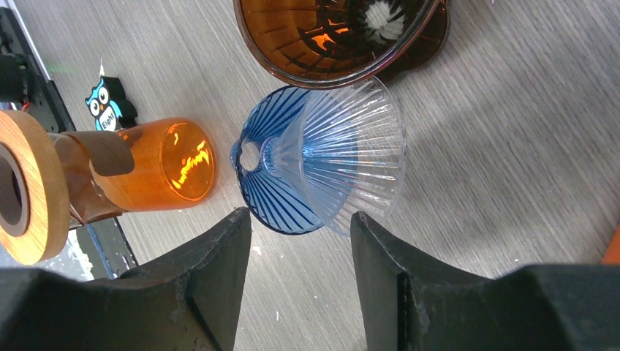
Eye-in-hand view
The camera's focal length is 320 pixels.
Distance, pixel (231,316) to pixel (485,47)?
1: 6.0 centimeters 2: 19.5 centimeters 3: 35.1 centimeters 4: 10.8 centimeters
2
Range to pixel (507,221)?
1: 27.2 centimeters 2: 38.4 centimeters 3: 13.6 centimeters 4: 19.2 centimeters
4
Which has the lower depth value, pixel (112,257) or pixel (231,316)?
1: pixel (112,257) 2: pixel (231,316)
2
